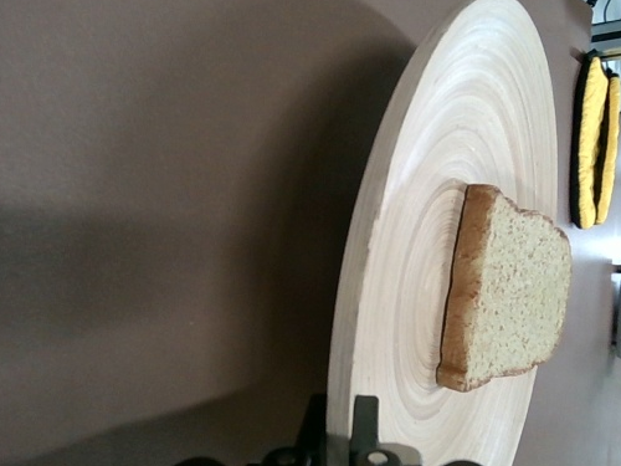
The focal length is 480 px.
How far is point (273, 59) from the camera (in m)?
0.182
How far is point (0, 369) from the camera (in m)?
0.114
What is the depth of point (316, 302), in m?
0.210
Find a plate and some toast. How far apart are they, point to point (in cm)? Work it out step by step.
Plate: at (468, 106), depth ~ 23.3 cm
Toast: at (506, 286), depth ~ 28.1 cm
Difference across the image ~ 9.5 cm
Depth difference = 28.1 - 23.3 = 4.8 cm
Distance = sqrt(difference across the image**2 + depth difference**2) = sqrt(9.5**2 + 4.8**2) = 10.6 cm
